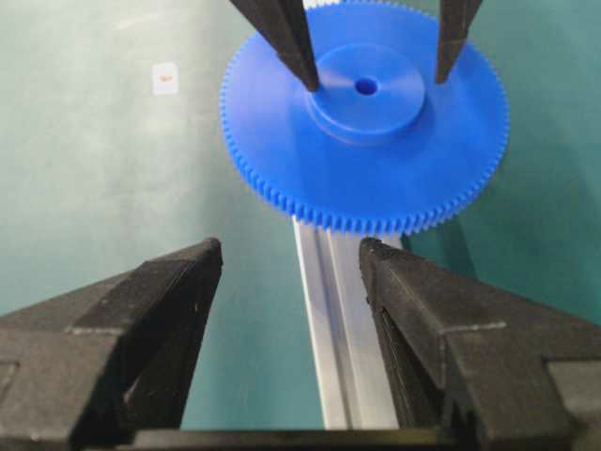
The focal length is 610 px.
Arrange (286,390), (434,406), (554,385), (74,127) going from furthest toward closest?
(74,127), (286,390), (434,406), (554,385)

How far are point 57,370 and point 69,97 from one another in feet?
1.416

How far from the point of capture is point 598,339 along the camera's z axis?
0.089 m

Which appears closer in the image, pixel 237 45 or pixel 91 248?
pixel 91 248

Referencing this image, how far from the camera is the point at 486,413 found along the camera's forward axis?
0.080 m

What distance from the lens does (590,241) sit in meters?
0.366

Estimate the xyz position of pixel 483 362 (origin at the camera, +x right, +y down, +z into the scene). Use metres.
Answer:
(0.027, 0.019, 0.089)

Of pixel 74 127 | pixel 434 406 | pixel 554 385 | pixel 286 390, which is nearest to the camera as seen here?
pixel 554 385

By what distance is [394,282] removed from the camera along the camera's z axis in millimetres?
126

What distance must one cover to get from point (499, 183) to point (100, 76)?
0.309m

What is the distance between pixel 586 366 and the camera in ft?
0.269

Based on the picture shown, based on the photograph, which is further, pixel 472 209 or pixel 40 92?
pixel 40 92

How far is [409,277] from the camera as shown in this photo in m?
0.122

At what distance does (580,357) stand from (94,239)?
357 mm

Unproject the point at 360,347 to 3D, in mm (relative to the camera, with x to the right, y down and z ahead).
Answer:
(35, 61, 333)

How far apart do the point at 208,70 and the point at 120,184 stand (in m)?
0.116

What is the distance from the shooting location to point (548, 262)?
36.1 centimetres

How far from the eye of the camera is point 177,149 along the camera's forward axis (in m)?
0.430

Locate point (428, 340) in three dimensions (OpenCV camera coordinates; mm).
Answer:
(21, 17, 99)

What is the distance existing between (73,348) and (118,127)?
390mm

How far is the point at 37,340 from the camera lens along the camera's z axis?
0.082 metres

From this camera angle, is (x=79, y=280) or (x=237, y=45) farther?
(x=237, y=45)

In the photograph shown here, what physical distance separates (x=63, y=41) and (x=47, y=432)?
0.489 m
